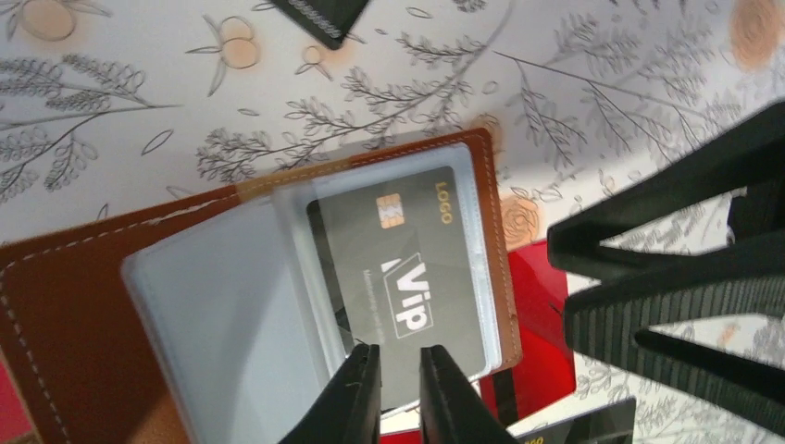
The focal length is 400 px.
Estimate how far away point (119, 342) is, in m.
0.115
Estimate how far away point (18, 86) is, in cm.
10.5
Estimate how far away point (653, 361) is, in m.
0.094
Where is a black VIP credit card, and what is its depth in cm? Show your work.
Location: (385, 226)
Edges: (333, 309), (470, 273)
Span in pixels = √((470 - 333)² + (309 - 273)²) = 142 px
Real span ≈ 5.3 cm
Depth = focal length · real span / span in pixels = 400 · 5.3 / 142 = 14.9 cm
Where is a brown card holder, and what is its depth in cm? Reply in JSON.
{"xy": [74, 346], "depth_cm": 11.1}
